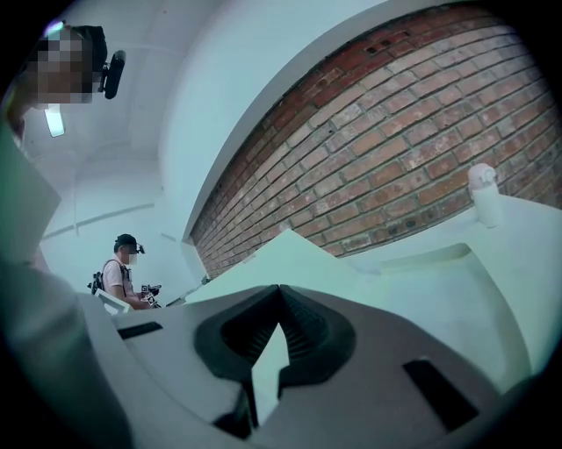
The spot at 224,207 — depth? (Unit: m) 0.903 m
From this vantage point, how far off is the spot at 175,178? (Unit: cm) 112.3 cm
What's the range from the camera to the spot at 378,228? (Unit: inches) 15.4 in
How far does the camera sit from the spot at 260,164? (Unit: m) 0.617 m
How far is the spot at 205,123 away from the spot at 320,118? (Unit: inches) 25.2 in
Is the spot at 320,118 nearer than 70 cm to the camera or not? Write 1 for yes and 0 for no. 1
